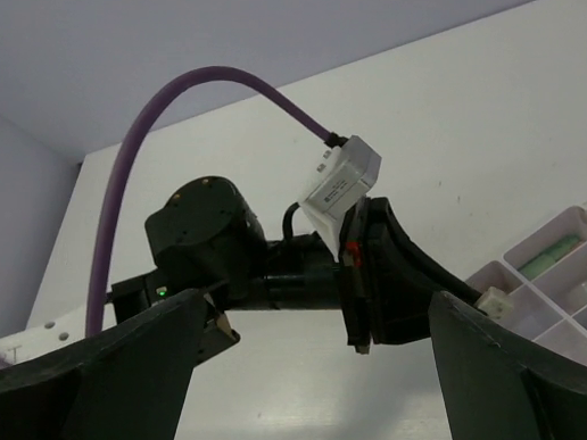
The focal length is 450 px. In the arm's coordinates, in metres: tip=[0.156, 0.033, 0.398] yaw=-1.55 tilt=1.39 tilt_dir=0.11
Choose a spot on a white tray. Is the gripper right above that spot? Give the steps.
White tray: at (573, 331)
Going straight down, the gripper lands at: (490, 425)
Gap right in the image: about 0.090 m
Gap up in the image: about 0.056 m
Image right, in the arm's axes = (cos(yaw), sin(yaw)) = (cos(-1.55), sin(-1.55)) = (0.021, -1.000)
Image up, in the arm's axes = (-sin(yaw), cos(yaw)) = (1.000, 0.021)
Move = gap right * image right + gap up * image up = 0.090 * (0.021, -1.000) + 0.056 * (1.000, 0.021) = (0.058, -0.089) m
New position = tip + move = (0.156, 0.033) + (0.058, -0.089) = (0.214, -0.056) m
Length of the move = sqrt(0.058^2 + (-0.089)^2) = 0.106 m
Lined up (within 0.02 m)? 0.106 >= 0.02, so no
